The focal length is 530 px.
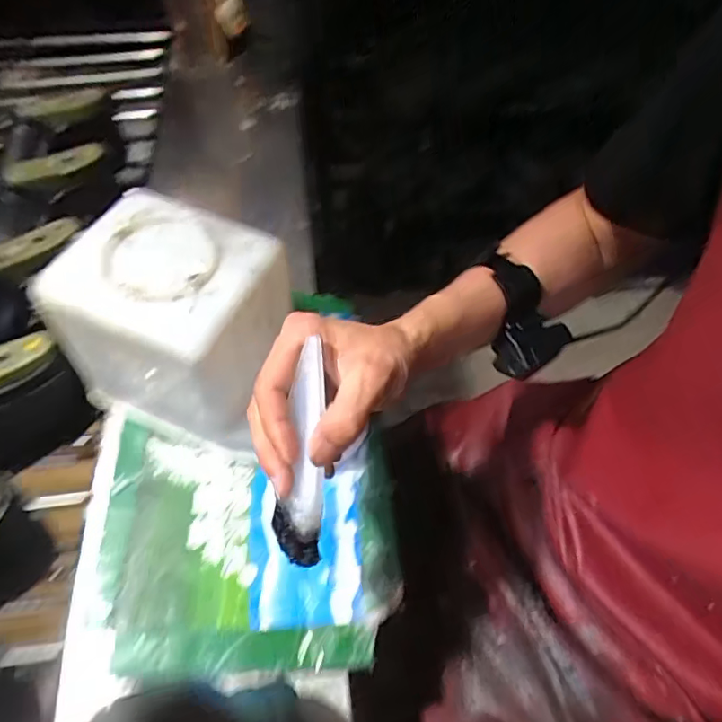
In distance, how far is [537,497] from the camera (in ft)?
1.671

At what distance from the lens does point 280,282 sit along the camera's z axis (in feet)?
1.423

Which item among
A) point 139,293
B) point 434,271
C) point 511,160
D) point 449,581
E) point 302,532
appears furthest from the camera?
point 434,271

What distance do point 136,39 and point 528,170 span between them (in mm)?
1047

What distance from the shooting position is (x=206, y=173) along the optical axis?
104.5cm

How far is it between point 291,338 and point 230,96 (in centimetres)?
78.0

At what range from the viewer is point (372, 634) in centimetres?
40.9

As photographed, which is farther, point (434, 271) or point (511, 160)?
point (434, 271)

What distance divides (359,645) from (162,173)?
0.843 m

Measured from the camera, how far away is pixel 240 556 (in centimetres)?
44.4

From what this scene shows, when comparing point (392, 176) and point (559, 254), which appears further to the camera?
point (392, 176)

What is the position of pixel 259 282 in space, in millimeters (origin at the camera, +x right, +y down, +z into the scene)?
(-76, -59, 401)

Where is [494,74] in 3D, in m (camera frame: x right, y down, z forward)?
(0.280, -0.601, 1.120)

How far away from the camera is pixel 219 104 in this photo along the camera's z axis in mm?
950

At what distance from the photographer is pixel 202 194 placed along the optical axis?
1.071 meters

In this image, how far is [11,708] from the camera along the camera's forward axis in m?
0.422

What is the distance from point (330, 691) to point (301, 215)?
1139mm

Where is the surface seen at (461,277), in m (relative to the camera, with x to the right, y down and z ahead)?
(0.079, -0.066, 0.423)

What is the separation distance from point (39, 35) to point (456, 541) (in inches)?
58.91

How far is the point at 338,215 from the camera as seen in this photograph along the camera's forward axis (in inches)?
50.96

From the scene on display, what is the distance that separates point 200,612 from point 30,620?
166mm

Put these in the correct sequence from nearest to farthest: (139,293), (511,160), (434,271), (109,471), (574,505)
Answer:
1. (139,293)
2. (574,505)
3. (109,471)
4. (511,160)
5. (434,271)

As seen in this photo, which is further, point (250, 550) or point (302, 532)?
point (250, 550)
